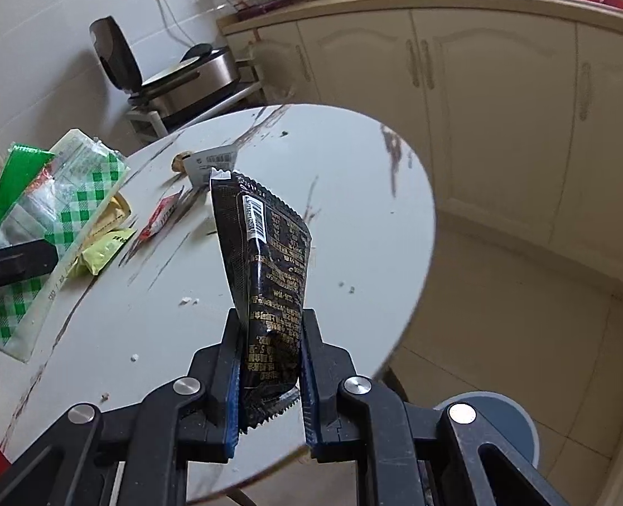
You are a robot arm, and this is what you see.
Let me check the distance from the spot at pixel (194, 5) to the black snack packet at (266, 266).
57.0 in
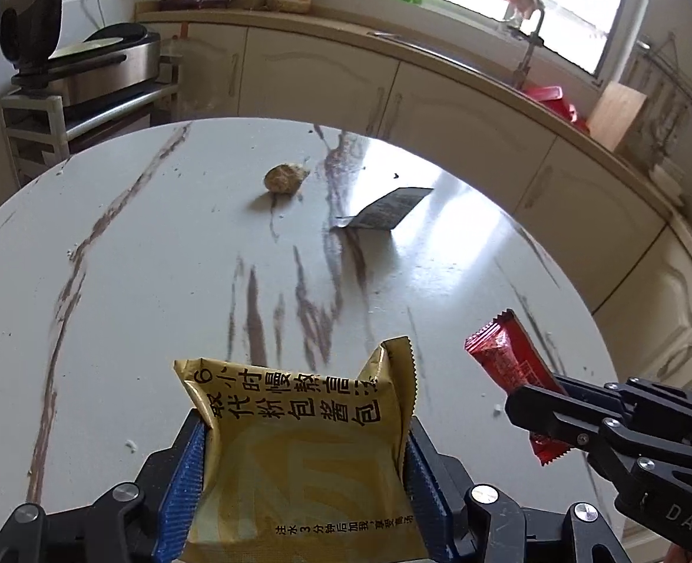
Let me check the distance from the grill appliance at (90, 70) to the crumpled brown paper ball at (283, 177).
27.3 in
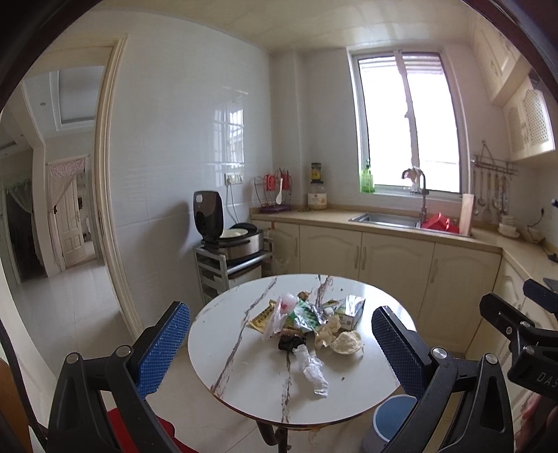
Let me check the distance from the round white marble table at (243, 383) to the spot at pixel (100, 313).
71.0 in
